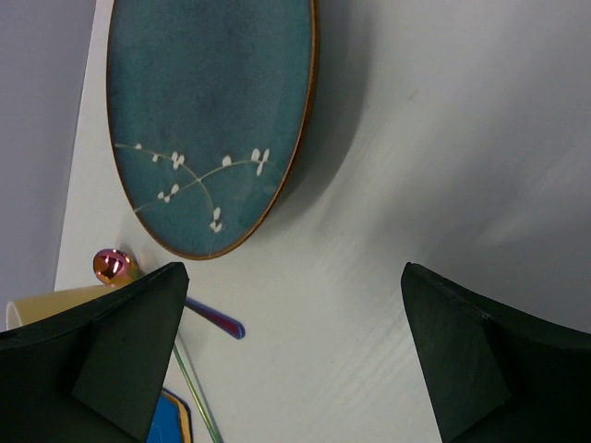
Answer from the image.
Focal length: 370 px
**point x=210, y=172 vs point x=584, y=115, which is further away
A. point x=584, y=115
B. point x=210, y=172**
B

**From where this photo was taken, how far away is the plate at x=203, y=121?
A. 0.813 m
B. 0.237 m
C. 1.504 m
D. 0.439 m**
B

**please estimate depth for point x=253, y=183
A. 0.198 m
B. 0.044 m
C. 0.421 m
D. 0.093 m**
A

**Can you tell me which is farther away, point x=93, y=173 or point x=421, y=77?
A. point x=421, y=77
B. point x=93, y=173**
B

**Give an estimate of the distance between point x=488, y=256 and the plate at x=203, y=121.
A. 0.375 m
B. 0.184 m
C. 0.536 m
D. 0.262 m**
B

